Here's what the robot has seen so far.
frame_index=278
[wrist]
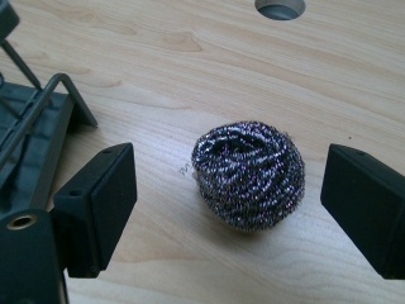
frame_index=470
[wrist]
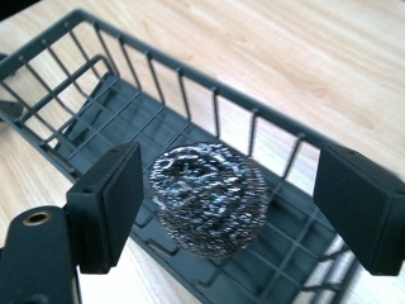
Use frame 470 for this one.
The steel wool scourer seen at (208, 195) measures 2 inches across.
